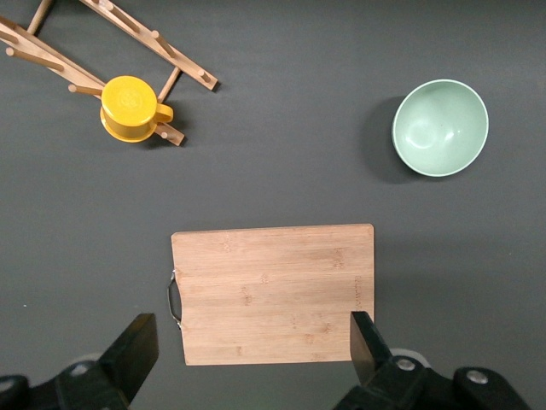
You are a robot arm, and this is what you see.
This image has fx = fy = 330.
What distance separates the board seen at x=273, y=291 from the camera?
Approximately 55.2 cm.
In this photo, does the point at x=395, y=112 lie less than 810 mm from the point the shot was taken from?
Yes.
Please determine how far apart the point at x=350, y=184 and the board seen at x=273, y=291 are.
Approximately 21.8 cm.
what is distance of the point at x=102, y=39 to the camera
Approximately 50.6 cm.
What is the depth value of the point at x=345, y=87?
Approximately 51.1 cm.
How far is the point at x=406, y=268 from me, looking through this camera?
Approximately 55.5 cm.
